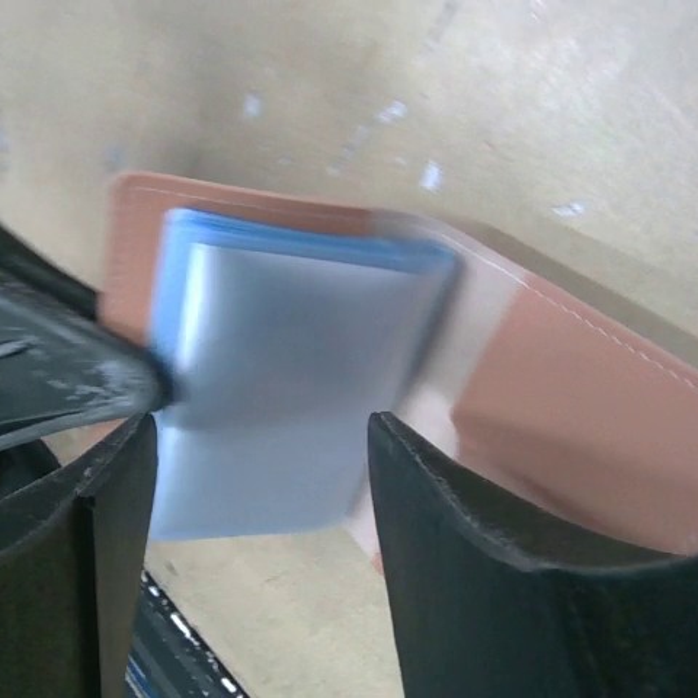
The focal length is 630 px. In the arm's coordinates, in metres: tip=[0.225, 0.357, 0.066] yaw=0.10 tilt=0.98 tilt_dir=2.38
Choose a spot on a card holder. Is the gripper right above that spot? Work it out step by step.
Card holder: at (553, 400)
Where the gripper would land: (313, 407)
Error right in the image ≈ 0.049 m
Error up in the image ≈ 0.006 m
Image right, in the arm's axes = (cos(yaw), sin(yaw)) = (cos(0.10), sin(0.10)) = (0.995, 0.100)
Image up, in the arm's axes = (-sin(yaw), cos(yaw)) = (-0.100, 0.995)
Move = error right * image right + error up * image up = 0.049 * (0.995, 0.100) + 0.006 * (-0.100, 0.995) = (0.048, 0.011) m
Target = tip + move = (0.225, 0.357) + (0.048, 0.011) = (0.273, 0.368) m
Length of the move = sqrt(0.048^2 + 0.011^2) = 0.049 m
Lined up (within 0.02 m)? 0.049 >= 0.02, so no
